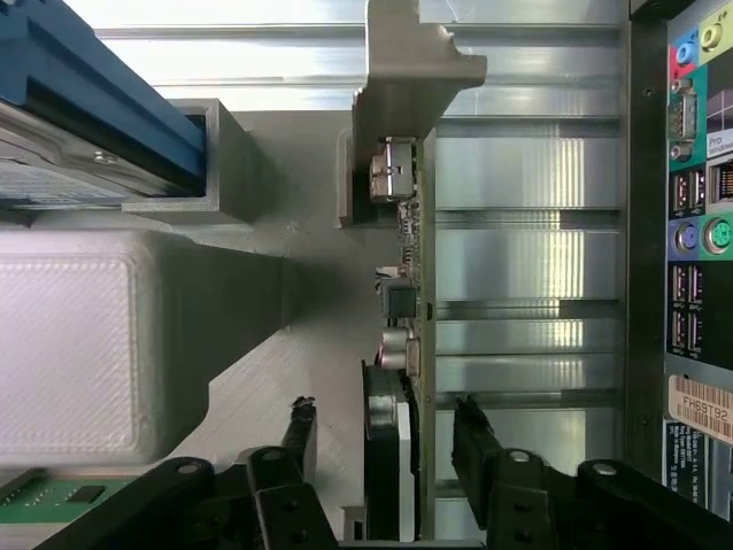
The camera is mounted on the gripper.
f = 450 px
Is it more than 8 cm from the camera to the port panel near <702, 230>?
Yes
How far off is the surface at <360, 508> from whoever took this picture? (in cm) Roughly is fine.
19 cm
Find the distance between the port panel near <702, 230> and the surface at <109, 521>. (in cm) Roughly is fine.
19 cm
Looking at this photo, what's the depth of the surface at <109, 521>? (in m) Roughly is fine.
0.08 m
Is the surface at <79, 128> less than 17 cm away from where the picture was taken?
Yes
